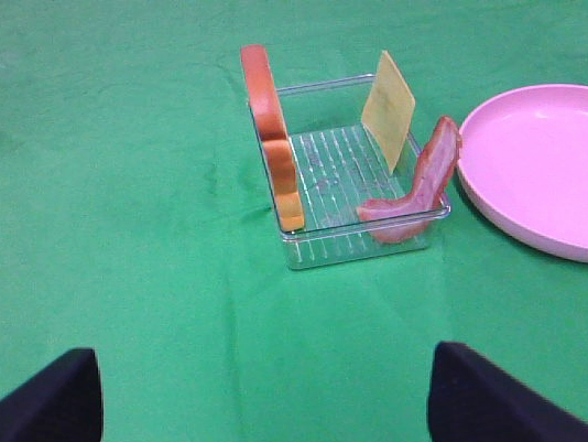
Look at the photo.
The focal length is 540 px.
Q1. State whether the fingertips appear to the right or left of the bacon strip seen at (437, 160) in the image.
A1. Left.

Q2. Is the green cloth seen at (95, 214) over to the left of my hand?
A2. Yes.

